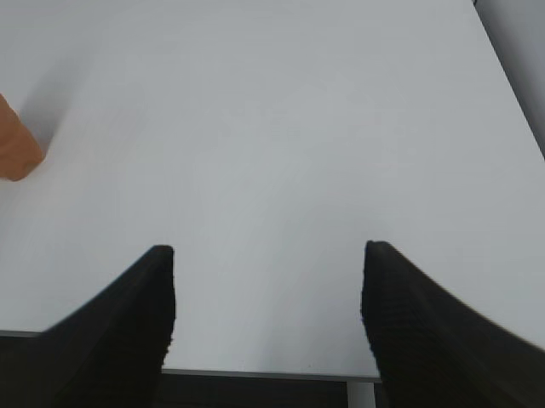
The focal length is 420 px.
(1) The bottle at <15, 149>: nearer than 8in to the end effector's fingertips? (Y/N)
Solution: N
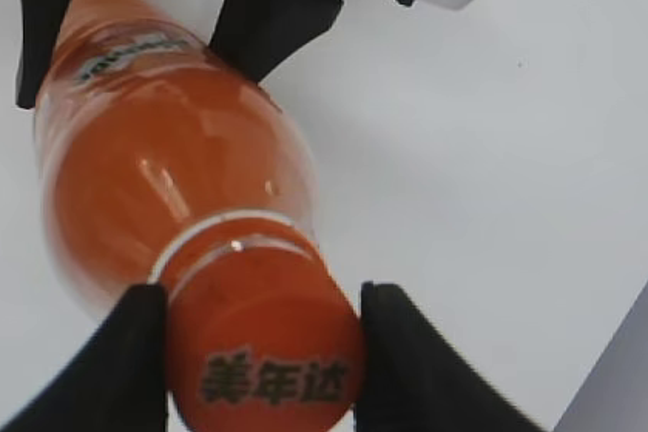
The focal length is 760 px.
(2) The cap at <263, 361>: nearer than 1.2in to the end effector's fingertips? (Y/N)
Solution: Y
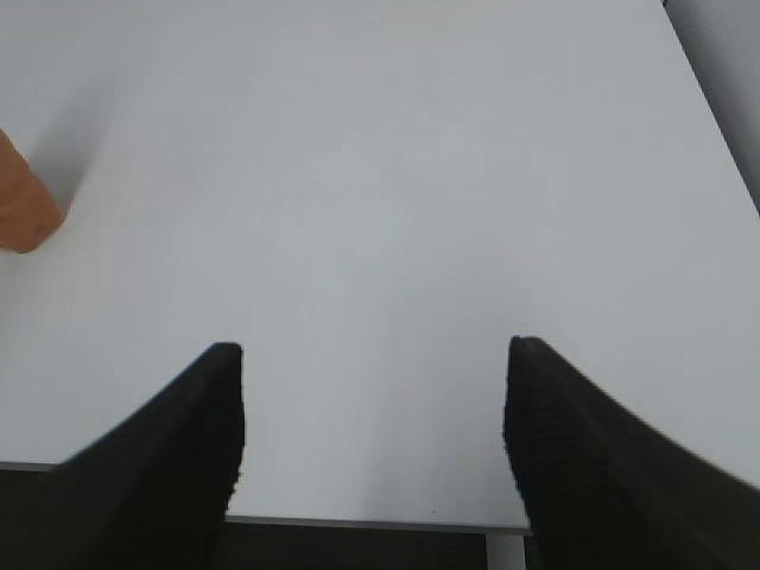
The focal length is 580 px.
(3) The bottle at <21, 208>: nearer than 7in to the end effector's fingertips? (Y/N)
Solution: N
